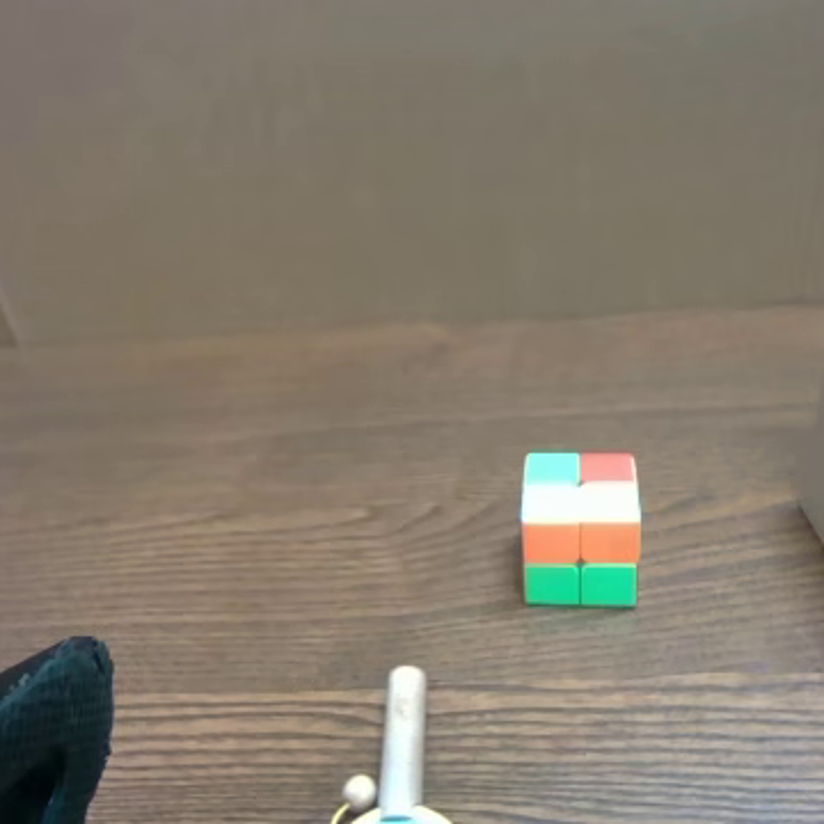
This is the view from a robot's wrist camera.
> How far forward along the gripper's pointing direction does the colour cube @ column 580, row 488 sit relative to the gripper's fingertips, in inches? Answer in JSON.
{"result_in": 8.0}
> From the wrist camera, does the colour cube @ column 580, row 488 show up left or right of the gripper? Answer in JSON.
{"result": "right"}
